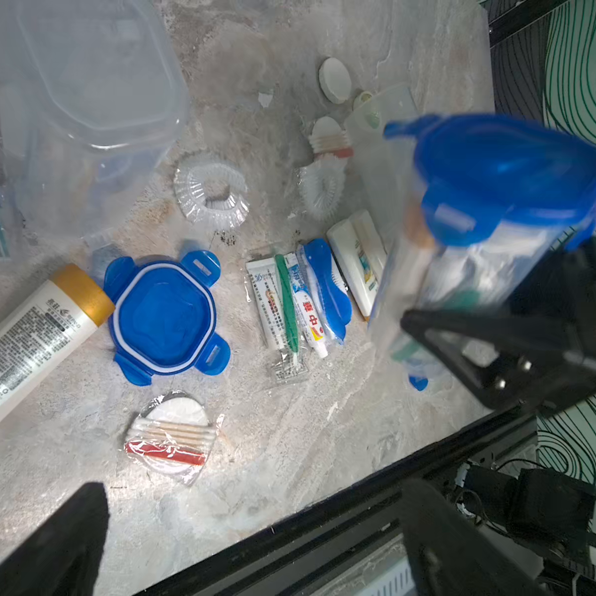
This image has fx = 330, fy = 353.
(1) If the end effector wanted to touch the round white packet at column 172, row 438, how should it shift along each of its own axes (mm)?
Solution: 64 mm left, 123 mm down and 132 mm forward
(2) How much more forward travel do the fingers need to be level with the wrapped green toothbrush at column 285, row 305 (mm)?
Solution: 235 mm
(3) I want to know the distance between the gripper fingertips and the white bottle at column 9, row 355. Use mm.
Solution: 182 mm
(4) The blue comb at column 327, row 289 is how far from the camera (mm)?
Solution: 367 mm
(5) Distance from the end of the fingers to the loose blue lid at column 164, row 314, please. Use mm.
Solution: 195 mm
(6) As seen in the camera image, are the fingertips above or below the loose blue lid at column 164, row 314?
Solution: below
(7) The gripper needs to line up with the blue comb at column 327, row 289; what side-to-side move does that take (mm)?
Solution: 82 mm right
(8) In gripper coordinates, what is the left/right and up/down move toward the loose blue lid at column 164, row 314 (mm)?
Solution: 71 mm left and 42 mm down
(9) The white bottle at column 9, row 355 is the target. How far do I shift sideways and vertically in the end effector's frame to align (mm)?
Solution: 146 mm left and 29 mm down
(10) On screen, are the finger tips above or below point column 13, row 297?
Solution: below
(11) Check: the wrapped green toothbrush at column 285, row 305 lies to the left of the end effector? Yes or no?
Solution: no
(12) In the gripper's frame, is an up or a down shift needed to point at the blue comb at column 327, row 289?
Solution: down
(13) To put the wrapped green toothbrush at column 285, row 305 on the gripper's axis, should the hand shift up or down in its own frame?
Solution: down
